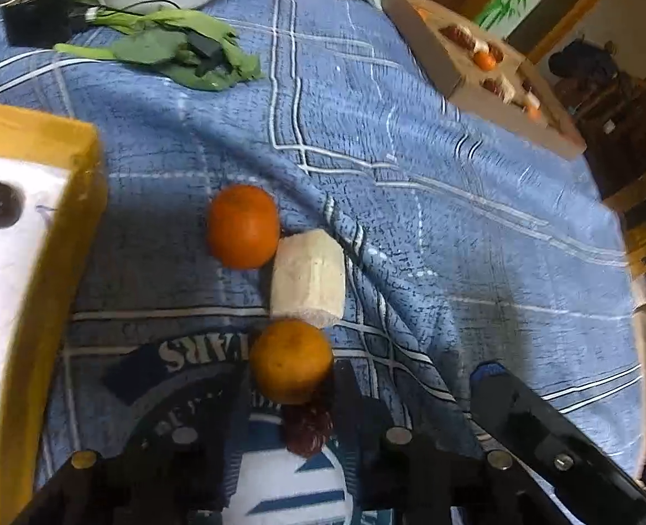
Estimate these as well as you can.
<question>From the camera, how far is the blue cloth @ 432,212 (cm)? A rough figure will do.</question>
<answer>21 cm.</answer>
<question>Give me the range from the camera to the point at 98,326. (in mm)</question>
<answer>114 mm.</answer>
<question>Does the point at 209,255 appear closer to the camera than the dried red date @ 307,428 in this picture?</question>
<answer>No.</answer>
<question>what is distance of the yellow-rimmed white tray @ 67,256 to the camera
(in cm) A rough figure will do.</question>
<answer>10 cm.</answer>
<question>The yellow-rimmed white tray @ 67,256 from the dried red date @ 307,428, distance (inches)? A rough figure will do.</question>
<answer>4 in.</answer>
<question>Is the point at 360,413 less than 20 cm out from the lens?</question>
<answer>Yes.</answer>
